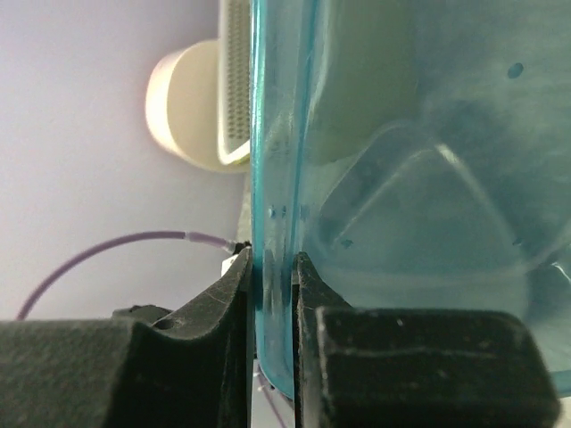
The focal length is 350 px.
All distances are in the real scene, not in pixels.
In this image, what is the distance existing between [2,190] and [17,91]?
0.186m

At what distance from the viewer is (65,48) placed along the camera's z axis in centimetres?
65.4

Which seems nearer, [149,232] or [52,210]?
[52,210]

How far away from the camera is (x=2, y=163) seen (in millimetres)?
644

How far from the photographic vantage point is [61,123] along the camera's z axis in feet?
2.220

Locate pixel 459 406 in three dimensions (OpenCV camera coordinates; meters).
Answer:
(0.014, 0.016, 0.029)

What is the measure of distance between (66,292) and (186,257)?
0.262 metres

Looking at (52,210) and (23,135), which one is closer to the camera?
(23,135)

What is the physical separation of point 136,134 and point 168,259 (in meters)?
0.300

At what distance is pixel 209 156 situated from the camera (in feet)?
2.089

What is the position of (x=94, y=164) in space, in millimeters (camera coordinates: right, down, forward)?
(-411, -98, 722)

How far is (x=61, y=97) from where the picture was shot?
0.668 meters

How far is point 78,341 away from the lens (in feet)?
0.104

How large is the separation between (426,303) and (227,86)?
0.476 m

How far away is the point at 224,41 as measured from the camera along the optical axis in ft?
1.873

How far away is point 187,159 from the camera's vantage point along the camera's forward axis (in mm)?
633

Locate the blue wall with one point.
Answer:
(357, 134)

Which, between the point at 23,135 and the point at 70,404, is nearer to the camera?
the point at 70,404
